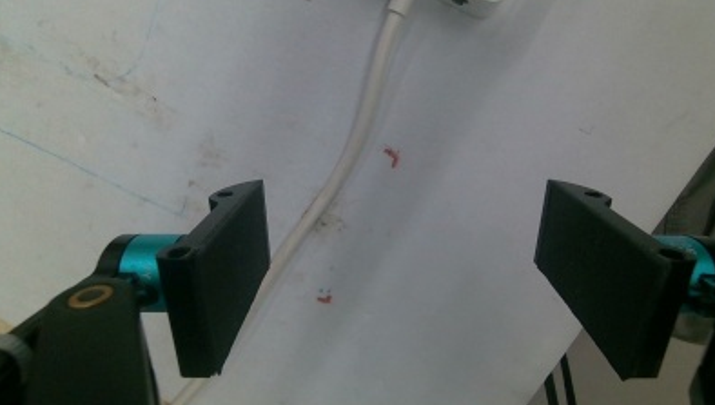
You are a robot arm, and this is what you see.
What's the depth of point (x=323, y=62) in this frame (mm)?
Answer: 207 mm
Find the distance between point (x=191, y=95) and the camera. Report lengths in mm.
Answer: 220 mm
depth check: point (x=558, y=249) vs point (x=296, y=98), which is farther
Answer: point (x=296, y=98)
